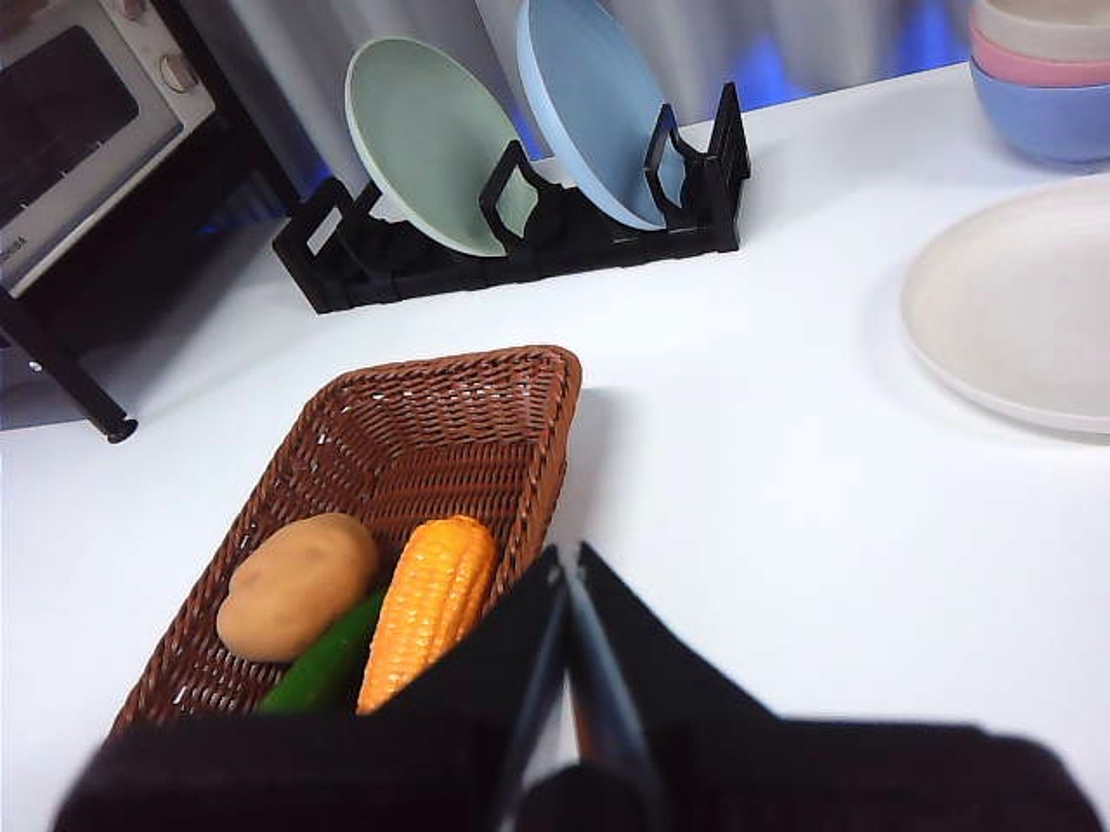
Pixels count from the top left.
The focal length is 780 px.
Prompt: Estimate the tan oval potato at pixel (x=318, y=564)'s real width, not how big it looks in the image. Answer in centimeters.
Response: ~5.7 centimeters.

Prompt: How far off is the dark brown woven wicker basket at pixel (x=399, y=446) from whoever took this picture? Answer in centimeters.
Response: ~53.6 centimeters.

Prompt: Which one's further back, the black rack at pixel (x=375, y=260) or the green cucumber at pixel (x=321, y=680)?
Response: The black rack.

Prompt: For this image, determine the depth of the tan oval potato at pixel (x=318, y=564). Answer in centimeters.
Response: ~40.6 centimeters.

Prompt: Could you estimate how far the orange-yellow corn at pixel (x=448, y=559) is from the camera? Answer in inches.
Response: ~14.7 inches.

